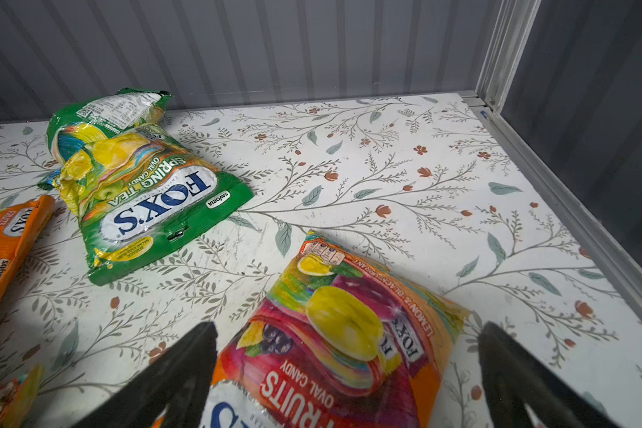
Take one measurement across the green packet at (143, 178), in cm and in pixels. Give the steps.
True size ≈ 12.4 cm
Endpoints: (121, 133), (177, 249)
Size in pixels = sqrt((177 - 121)^2 + (249 - 133)^2) = 129 px
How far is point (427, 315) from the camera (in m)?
0.167
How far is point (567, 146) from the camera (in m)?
0.348
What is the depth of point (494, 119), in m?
0.405
